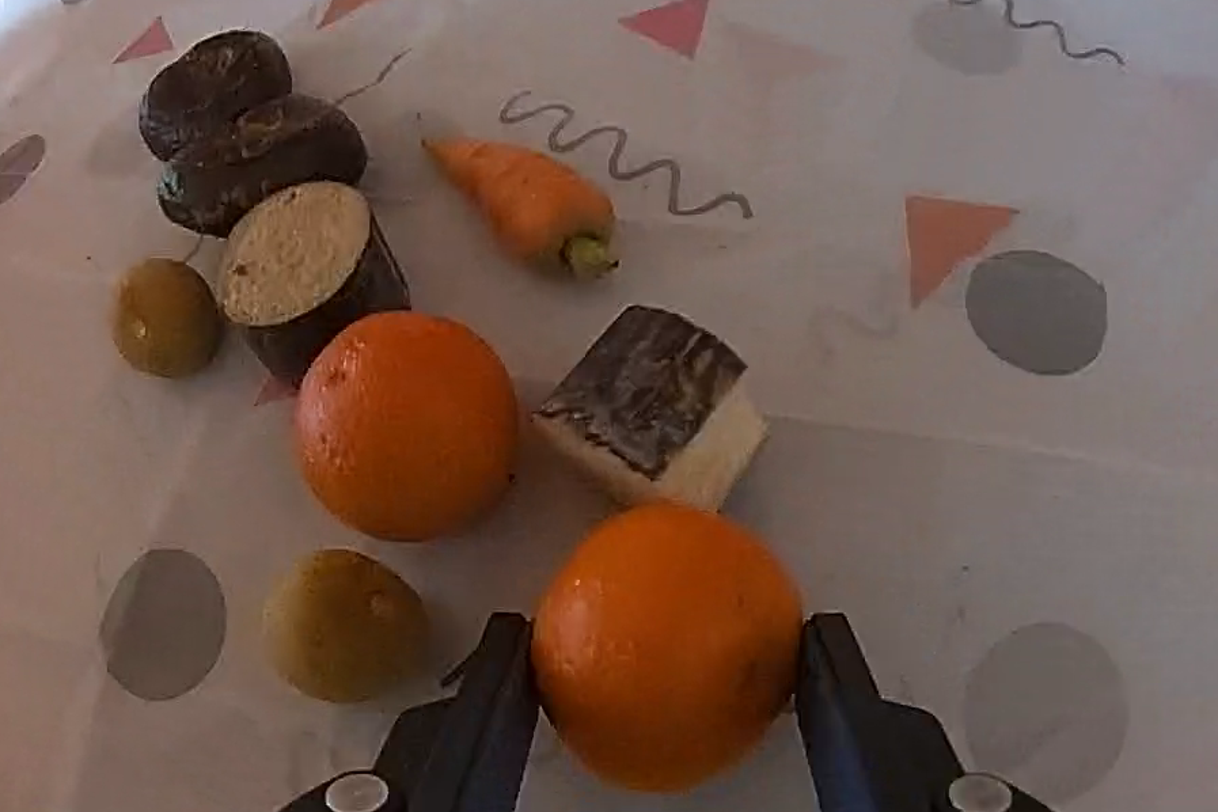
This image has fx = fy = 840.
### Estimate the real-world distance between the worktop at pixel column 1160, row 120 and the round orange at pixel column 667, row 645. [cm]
17.4 centimeters

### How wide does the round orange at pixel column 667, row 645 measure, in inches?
1.4 inches

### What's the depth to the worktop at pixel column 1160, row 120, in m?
0.172 meters

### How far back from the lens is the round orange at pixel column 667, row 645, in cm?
10.0 centimeters

